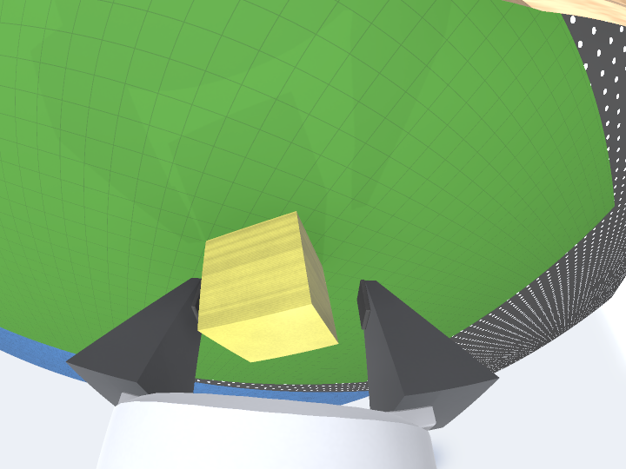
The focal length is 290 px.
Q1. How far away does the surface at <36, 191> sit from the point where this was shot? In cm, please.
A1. 7.5

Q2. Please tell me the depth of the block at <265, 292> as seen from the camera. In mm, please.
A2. 88

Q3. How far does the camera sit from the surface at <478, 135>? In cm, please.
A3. 9.1

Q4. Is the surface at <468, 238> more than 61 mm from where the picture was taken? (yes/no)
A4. Yes.

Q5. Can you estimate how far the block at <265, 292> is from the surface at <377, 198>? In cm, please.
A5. 5.5

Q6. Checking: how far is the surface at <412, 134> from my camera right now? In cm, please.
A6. 8.9

